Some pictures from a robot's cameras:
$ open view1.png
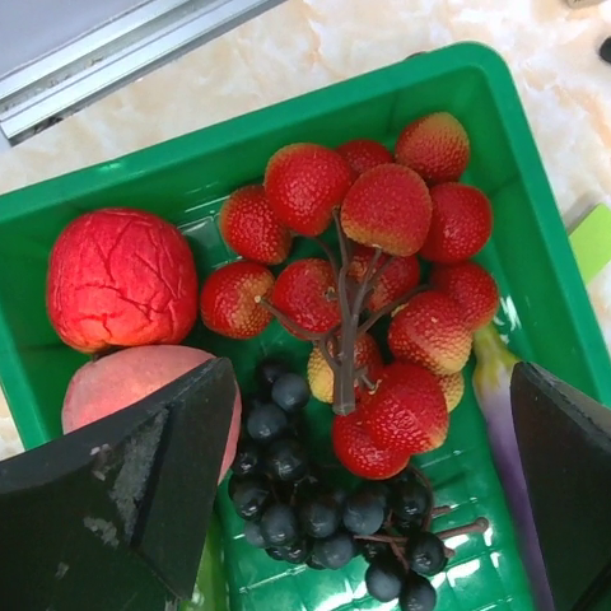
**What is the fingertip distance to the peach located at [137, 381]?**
around 11.5 cm

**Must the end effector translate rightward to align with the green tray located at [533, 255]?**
yes

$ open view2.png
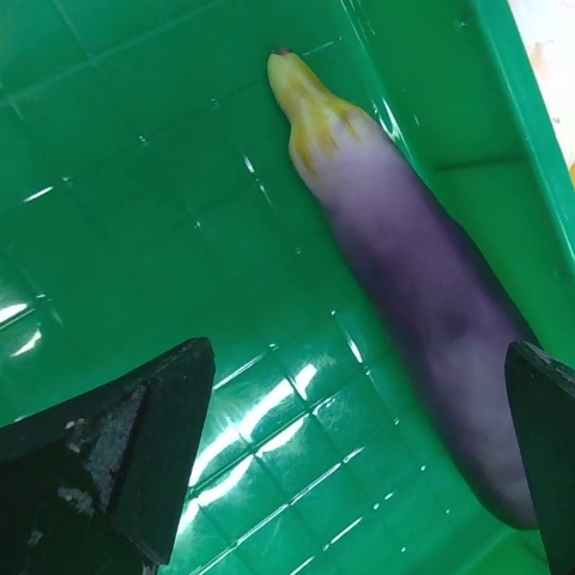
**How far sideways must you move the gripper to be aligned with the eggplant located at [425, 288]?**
2.3 cm right

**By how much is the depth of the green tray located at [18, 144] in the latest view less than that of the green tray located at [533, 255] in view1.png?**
10.4 cm

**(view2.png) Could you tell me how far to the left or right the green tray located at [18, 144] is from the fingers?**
9.7 cm left

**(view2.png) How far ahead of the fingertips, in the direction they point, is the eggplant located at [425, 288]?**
around 2.5 cm

